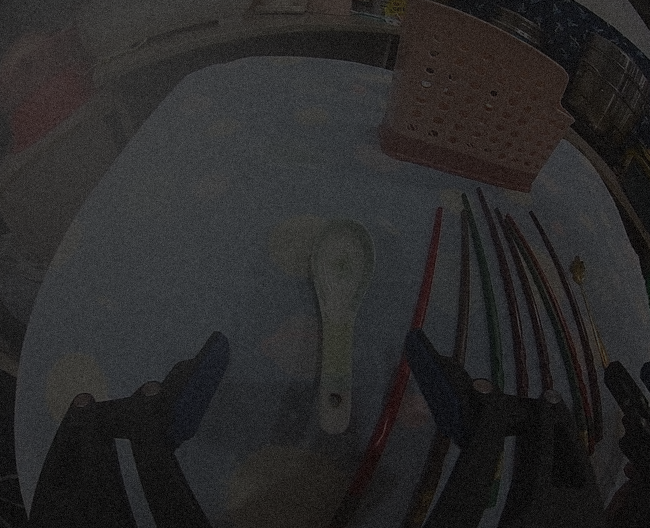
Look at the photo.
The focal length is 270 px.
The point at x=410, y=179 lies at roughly 215 mm from the camera.
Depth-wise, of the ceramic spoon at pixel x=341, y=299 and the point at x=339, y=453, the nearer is the point at x=339, y=453.
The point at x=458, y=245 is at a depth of 184 mm.
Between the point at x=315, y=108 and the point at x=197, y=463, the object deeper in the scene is the point at x=315, y=108.
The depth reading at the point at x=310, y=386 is 125 mm.
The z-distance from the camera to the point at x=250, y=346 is 133 mm.
